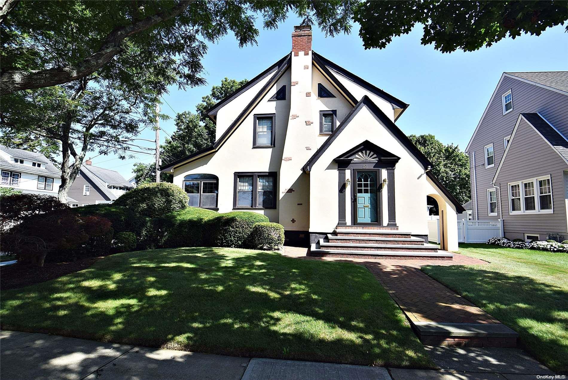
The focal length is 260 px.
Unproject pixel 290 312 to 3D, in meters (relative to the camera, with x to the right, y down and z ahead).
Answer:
(0.10, 2.07, 4.32)

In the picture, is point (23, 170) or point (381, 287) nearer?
point (381, 287)

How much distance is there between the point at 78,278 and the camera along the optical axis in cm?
570

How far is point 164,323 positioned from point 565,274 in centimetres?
1044

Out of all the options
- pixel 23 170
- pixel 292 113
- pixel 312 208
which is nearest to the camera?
pixel 312 208

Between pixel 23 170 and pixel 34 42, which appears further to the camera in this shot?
pixel 23 170

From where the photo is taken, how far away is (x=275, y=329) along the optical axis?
380 cm

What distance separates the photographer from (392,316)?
170 inches

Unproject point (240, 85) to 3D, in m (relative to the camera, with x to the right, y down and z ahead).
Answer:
(-4.96, -11.83, 28.91)

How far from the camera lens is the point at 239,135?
1466 centimetres

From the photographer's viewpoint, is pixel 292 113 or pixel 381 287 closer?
pixel 381 287

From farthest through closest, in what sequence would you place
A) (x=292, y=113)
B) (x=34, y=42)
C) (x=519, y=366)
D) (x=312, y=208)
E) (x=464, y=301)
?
(x=292, y=113), (x=312, y=208), (x=34, y=42), (x=464, y=301), (x=519, y=366)

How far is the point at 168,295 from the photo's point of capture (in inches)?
191

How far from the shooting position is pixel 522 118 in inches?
595

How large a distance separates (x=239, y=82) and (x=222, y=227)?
2367cm

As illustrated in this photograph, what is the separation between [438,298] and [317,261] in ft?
10.8

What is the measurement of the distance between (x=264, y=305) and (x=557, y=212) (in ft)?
53.3

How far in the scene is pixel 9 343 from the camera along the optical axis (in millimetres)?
3408

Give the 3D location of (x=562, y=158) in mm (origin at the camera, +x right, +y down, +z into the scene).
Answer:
(13485, -1504, 12336)

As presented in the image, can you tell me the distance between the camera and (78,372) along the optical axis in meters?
2.86

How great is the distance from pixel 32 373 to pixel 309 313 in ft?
11.5

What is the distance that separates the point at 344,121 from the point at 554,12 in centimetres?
772

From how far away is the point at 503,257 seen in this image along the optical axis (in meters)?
10.3
